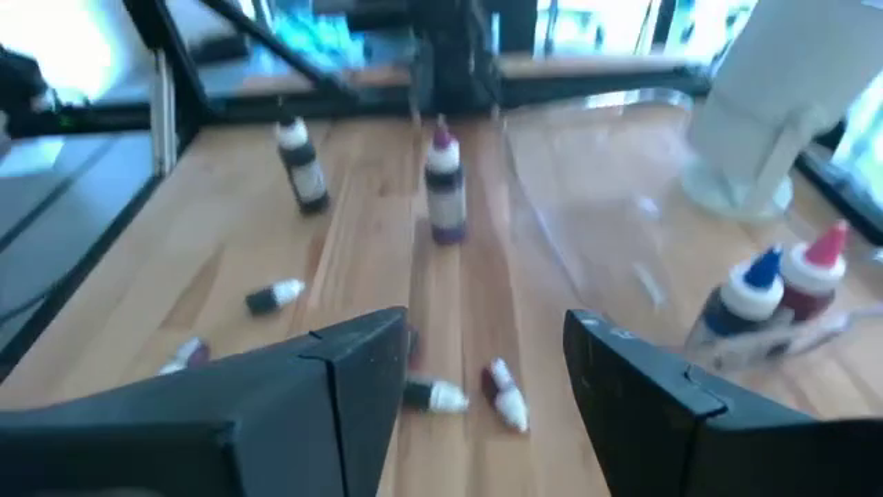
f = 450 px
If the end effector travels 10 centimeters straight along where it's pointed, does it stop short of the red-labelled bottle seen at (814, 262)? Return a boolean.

true

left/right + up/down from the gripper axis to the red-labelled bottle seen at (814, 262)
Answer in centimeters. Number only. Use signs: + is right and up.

20.0, -4.1

